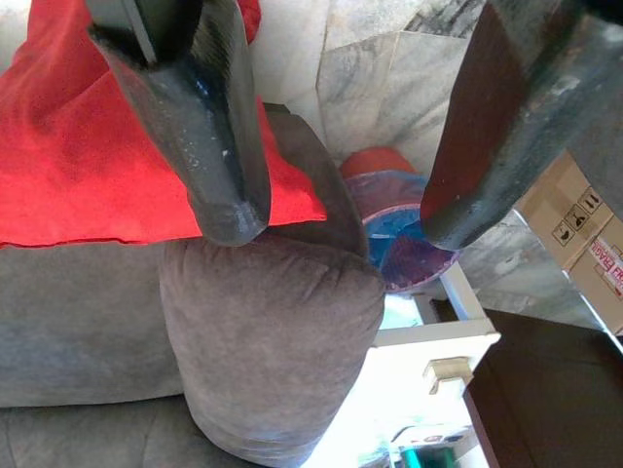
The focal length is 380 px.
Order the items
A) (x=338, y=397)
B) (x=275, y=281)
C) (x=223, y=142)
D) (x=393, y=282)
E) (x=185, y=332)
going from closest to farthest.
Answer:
(x=223, y=142)
(x=275, y=281)
(x=185, y=332)
(x=338, y=397)
(x=393, y=282)

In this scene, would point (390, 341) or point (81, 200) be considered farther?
point (390, 341)

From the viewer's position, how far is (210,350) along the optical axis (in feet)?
1.477

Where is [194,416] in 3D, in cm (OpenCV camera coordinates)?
(-23.9, 35.3, 75.5)

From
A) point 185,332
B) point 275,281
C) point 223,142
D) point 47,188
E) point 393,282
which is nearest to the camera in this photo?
point 223,142

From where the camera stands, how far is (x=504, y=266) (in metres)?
1.304

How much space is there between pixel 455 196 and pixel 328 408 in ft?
1.808

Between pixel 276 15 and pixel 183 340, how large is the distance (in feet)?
1.922

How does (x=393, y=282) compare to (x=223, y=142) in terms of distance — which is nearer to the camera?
(x=223, y=142)

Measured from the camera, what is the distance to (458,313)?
100.7 cm

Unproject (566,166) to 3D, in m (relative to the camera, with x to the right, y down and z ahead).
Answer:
(0.617, -0.178, 0.927)

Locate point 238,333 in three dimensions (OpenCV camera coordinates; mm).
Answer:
(-83, 103, 414)

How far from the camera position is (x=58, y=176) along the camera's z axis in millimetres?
323

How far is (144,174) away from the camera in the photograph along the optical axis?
345mm

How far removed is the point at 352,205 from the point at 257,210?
0.484 meters

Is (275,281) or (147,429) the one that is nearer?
(275,281)

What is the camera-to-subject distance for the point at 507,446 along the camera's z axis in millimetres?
1070

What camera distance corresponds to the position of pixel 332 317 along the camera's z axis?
1.322ft

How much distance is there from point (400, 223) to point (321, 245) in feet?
1.211

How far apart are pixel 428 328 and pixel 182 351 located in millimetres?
631

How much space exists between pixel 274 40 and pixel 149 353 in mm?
610

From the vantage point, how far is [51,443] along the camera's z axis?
0.724 metres

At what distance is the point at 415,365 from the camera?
97.7cm
